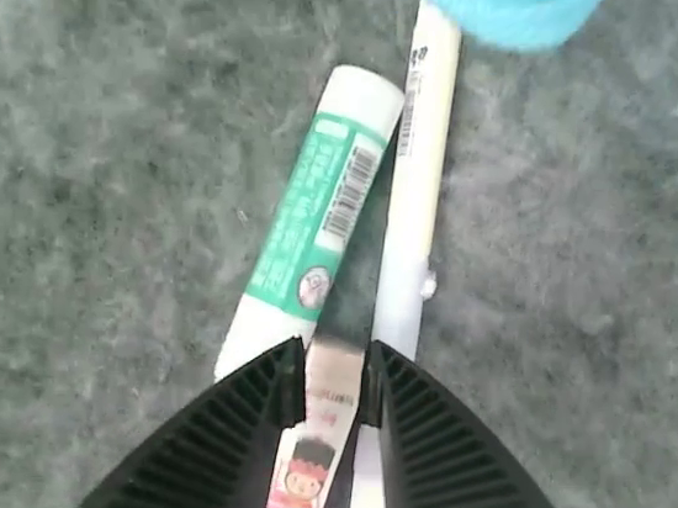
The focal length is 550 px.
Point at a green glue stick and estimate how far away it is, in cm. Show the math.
Pixel: (317, 215)
Edge pixels: (274, 218), (345, 246)
Apparent size = √((345 − 274)² + (246 − 218)²) = 76 px
True size ≈ 1.9 cm
Depth = focal length × true size / apparent size = 550 × 1.9 / 76 = 13.8 cm
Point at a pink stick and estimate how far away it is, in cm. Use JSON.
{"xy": [302, 467], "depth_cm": 13.8}
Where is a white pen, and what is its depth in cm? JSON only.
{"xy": [422, 172], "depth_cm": 14.0}
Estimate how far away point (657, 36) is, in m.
0.15
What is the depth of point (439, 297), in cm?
15.2
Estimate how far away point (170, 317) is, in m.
0.15
